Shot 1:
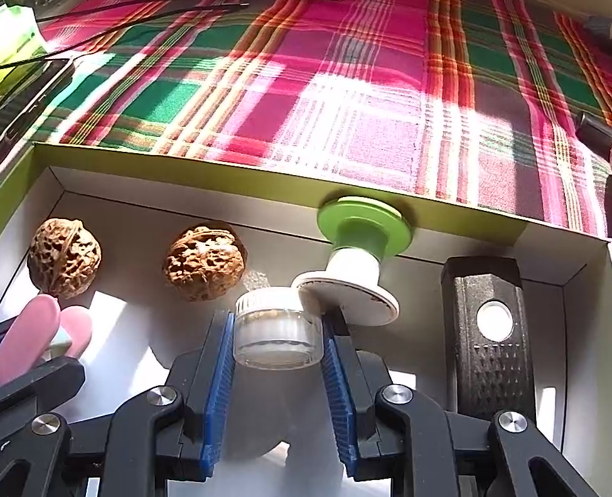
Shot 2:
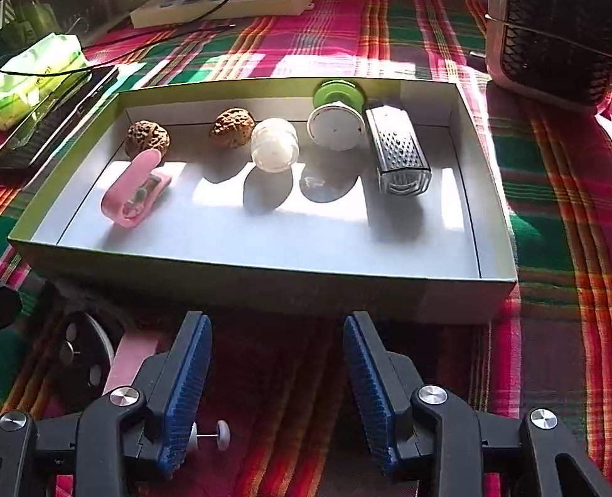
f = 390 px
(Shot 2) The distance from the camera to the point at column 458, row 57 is 316 mm.
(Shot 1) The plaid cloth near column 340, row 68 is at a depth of 217 mm.
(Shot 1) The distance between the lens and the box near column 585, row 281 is 119 mm.
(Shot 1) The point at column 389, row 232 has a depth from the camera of 124 mm.
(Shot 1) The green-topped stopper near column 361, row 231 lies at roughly 124 mm from the camera.
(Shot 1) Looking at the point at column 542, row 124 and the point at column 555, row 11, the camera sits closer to the point at column 542, row 124.
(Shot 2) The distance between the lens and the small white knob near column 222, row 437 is 133 mm.
